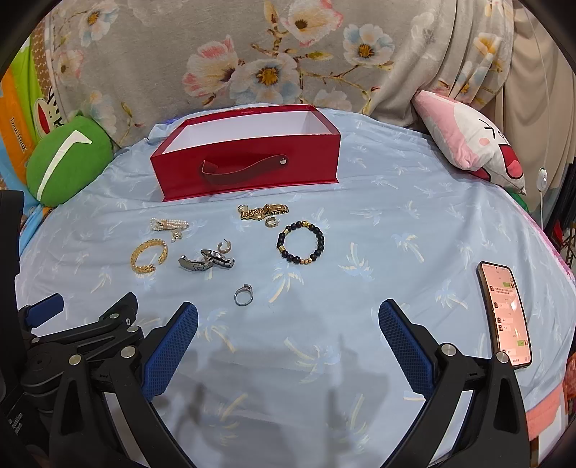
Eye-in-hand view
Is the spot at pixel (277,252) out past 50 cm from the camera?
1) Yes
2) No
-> 2)
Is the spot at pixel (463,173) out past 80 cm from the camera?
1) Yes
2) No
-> 2)
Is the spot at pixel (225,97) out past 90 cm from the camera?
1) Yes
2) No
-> 2)
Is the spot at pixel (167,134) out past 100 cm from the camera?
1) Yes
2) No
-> 2)
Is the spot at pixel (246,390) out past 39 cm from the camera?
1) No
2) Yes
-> 1)
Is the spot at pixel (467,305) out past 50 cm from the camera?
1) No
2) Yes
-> 1)
